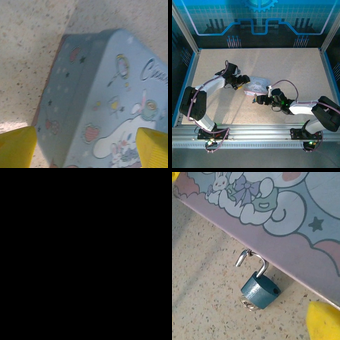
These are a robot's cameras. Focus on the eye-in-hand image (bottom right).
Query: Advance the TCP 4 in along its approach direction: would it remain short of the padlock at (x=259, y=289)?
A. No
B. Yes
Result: A
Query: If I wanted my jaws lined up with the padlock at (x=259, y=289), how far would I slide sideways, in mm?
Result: Right 17 mm.
